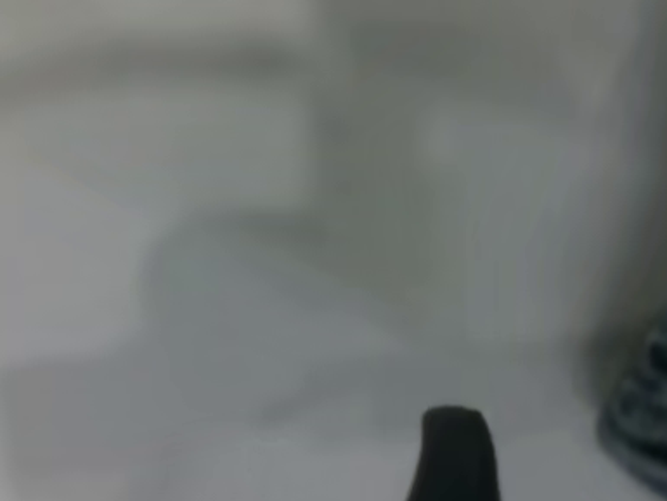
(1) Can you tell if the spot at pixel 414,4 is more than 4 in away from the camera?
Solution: Yes
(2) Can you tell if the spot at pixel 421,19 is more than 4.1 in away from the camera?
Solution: Yes
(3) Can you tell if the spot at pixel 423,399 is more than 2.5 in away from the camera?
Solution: Yes
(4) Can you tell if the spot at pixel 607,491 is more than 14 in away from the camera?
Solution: No
